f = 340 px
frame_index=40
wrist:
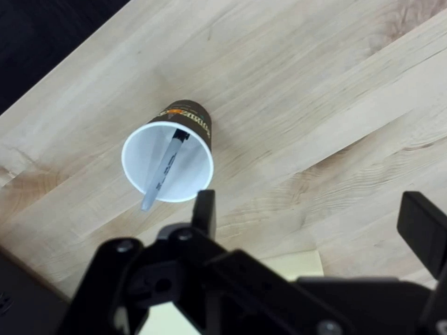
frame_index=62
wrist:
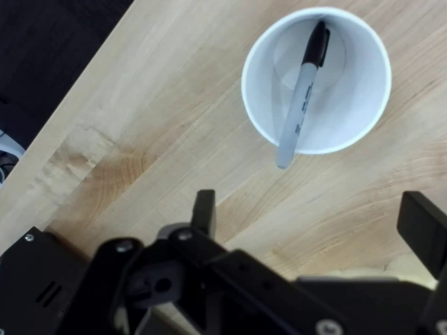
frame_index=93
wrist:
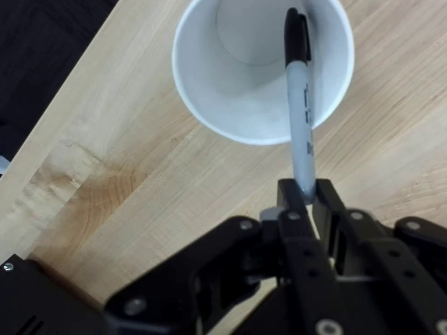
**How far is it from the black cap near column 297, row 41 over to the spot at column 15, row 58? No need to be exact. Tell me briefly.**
1.38 m or so.

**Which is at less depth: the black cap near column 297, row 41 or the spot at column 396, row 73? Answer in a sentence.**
The black cap near column 297, row 41 is the nearer one.

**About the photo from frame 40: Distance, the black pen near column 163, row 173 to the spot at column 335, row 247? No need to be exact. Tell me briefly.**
roughly 0.30 m

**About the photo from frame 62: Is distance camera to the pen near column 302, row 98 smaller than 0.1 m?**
Nope.

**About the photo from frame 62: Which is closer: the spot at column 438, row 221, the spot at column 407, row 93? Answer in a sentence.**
The spot at column 438, row 221 is in front.

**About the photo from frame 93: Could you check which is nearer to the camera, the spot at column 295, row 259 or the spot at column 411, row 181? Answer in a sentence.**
The spot at column 295, row 259 is closer to the camera.

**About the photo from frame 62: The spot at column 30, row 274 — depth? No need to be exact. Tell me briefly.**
0.40 m from the camera.

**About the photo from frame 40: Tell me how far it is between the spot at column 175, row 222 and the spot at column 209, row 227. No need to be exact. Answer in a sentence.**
It comes to 0.39 m.

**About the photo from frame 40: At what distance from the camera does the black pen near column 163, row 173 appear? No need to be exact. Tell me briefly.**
Close to 0.36 m.

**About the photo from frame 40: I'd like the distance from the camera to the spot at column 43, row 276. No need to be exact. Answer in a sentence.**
I'd estimate 0.59 m.

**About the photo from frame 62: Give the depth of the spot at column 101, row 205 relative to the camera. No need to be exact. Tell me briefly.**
About 0.42 m from the camera.

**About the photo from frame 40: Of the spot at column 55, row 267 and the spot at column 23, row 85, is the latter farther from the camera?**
Yep.

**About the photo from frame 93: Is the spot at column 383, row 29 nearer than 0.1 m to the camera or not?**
Nope.

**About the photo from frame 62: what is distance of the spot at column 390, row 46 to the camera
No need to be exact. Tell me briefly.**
0.28 m from the camera.

